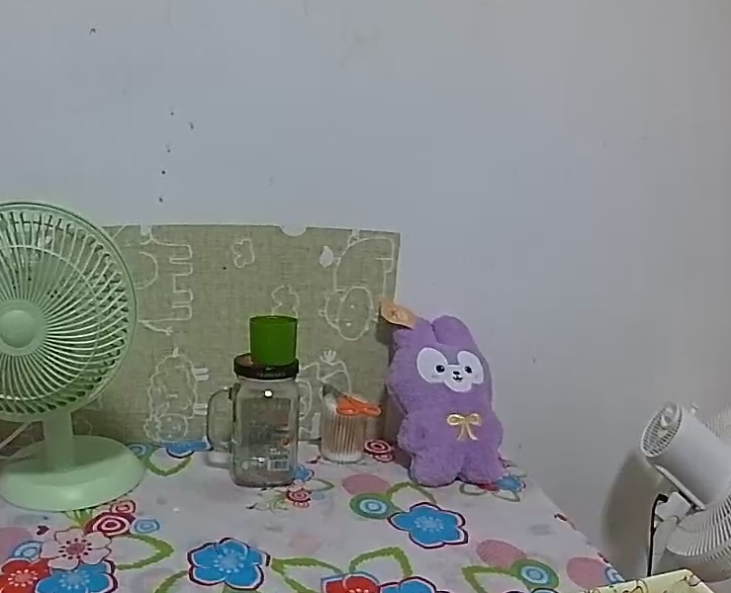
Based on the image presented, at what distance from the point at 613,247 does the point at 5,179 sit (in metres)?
0.845

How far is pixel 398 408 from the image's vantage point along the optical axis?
2.483 ft

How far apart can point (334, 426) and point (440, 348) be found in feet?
0.547

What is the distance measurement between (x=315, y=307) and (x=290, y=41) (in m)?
0.348

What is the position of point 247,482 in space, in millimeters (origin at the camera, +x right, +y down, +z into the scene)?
(-130, 207, 646)

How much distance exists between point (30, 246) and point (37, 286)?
1.42 inches

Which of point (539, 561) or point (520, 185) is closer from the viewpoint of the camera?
point (539, 561)

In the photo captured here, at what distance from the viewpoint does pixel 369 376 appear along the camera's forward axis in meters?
0.816

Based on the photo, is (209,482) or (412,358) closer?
(209,482)

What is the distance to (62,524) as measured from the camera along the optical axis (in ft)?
1.695

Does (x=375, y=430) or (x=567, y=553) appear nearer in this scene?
(x=567, y=553)

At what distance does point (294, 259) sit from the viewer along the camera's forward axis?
76.7cm

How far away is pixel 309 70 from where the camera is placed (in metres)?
0.734

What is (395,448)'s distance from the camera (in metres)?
0.796

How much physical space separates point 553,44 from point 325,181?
409mm

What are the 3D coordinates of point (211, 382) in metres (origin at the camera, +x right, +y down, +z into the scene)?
(-0.198, 0.110, 0.759)

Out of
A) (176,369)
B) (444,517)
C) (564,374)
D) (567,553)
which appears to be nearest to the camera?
(567,553)

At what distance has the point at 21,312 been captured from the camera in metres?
0.465

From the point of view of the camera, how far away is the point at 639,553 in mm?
1022

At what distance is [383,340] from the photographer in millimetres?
814

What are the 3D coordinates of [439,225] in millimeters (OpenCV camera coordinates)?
(100, -96, 811)

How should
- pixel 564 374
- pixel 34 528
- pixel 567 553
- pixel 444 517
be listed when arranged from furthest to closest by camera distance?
pixel 564 374, pixel 444 517, pixel 567 553, pixel 34 528

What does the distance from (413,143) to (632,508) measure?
72.6 centimetres
